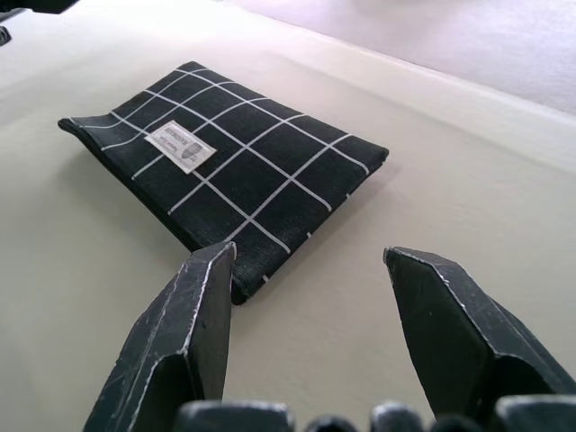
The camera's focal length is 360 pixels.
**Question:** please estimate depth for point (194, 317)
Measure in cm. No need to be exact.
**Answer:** 6

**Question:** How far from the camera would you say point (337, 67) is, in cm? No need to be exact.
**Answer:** 31

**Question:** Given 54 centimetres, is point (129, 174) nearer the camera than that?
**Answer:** yes

